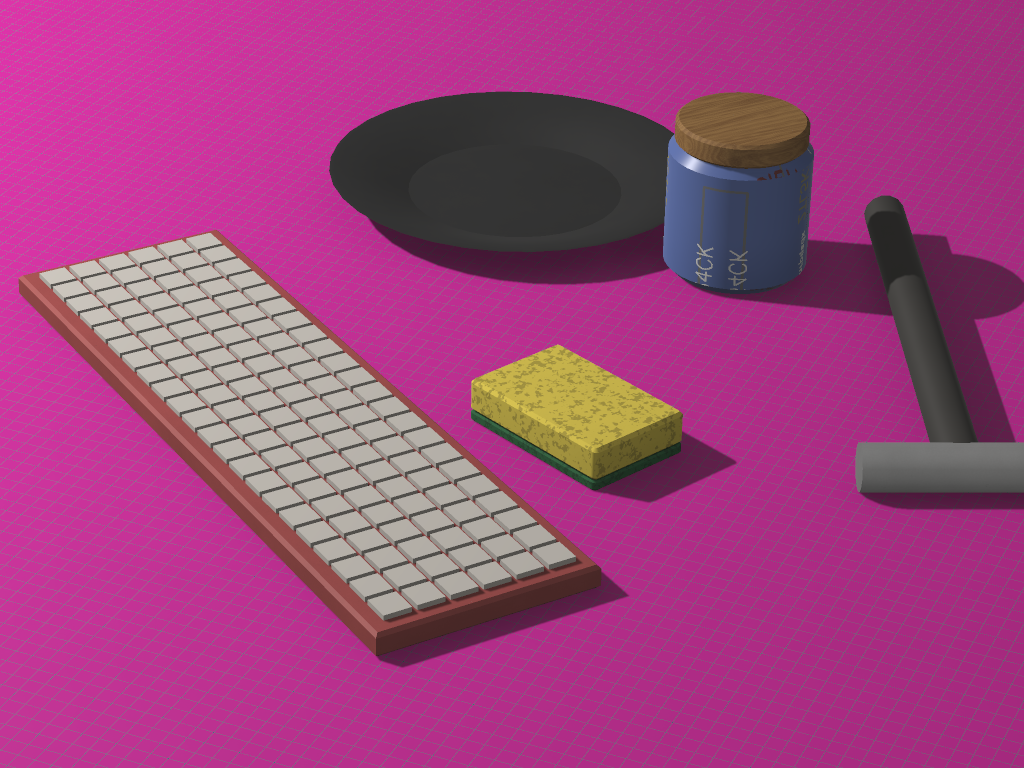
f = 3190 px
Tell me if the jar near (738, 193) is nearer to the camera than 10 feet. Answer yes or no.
yes
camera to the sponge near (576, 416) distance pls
5.6 feet
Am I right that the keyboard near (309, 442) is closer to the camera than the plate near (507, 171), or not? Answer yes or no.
yes
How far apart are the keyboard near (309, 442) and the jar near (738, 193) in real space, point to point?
1.1 feet
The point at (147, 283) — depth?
6.1 feet
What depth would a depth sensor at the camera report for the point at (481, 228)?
6.4 feet
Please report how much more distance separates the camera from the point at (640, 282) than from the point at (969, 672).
1.2 feet
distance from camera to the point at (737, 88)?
7.1 feet
